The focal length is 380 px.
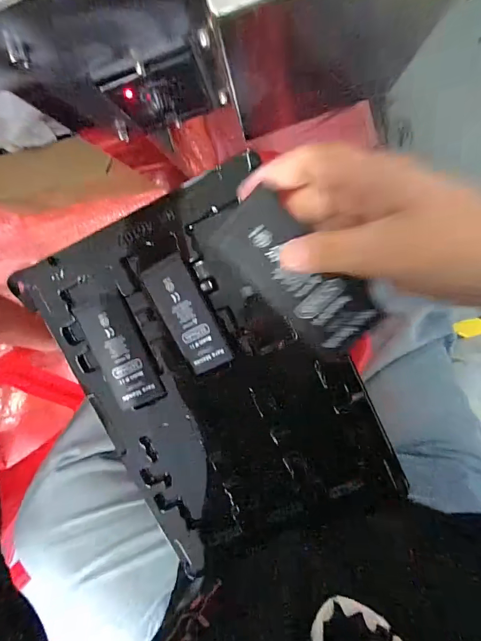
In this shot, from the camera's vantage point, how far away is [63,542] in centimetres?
44.7

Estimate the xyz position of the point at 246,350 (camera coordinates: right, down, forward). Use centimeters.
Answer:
(0.5, 2.6, 32.5)

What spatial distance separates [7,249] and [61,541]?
73.4 cm

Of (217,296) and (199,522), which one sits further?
(199,522)

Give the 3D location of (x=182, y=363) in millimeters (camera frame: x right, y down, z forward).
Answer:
(-51, 38, 332)

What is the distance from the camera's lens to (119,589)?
432 mm

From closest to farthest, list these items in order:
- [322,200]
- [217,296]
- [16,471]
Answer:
[322,200] < [217,296] < [16,471]

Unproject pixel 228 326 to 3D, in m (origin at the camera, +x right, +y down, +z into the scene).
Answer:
(-0.010, 0.005, 0.319)

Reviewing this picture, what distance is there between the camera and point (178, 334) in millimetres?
327

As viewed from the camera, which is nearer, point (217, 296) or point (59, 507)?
point (217, 296)

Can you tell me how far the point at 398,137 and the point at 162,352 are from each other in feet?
2.67

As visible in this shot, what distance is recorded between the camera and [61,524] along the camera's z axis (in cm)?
45.7

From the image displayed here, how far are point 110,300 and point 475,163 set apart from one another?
39.87 inches

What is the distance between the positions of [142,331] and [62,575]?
1.047ft

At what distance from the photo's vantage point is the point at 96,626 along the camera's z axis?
0.41 meters

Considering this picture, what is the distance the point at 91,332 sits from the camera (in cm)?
32.9

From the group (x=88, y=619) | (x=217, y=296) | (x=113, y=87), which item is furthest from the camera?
(x=88, y=619)

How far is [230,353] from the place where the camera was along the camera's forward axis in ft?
1.05

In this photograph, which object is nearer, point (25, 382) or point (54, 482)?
point (54, 482)

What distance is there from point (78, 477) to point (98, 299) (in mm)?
282

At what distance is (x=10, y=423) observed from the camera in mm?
1049

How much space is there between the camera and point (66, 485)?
475mm

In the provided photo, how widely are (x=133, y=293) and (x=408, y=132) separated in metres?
0.81
